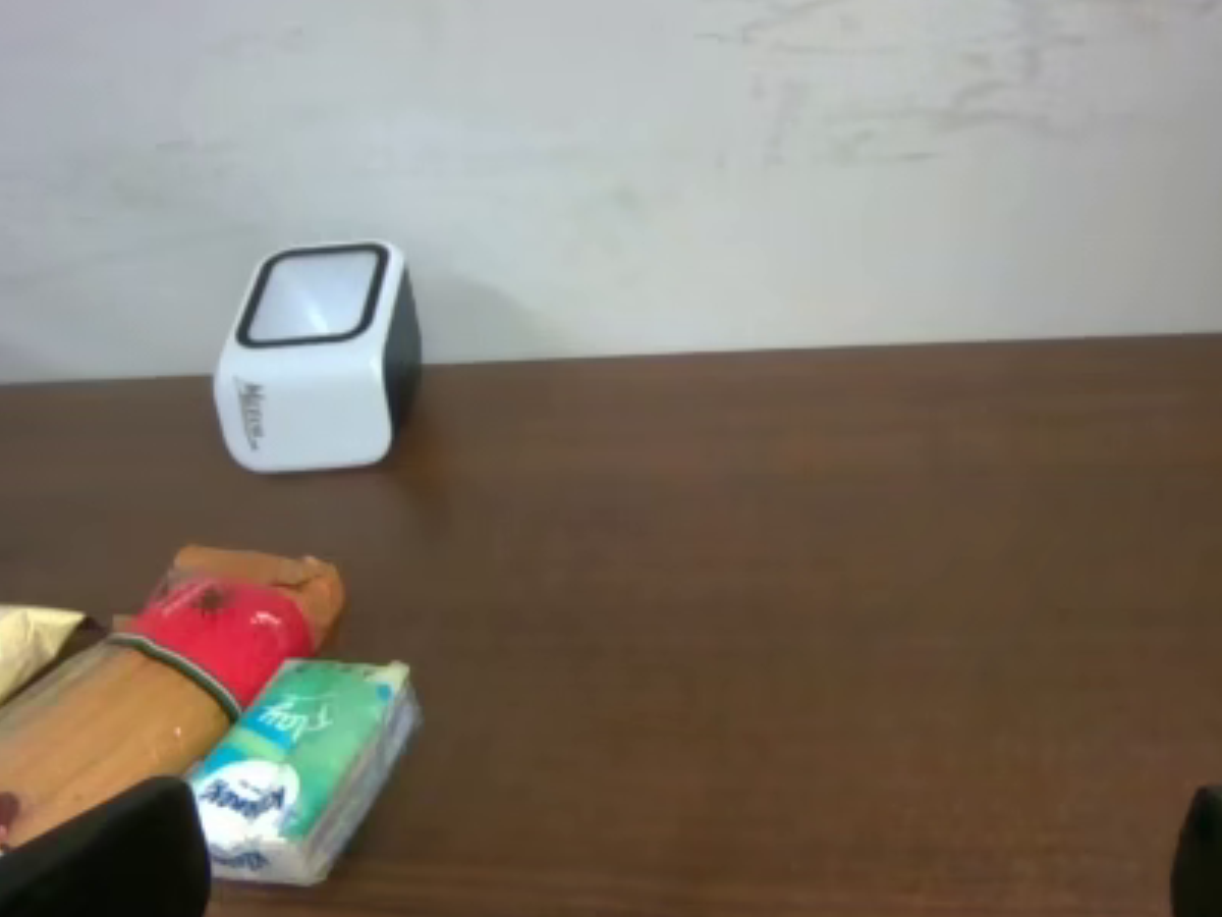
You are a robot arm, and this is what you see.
**Determine the physical width of the teal packet. No need to be exact.**
About 7 cm

**How far back from the lens is the teal packet? No need to be exact.**
About 30 cm

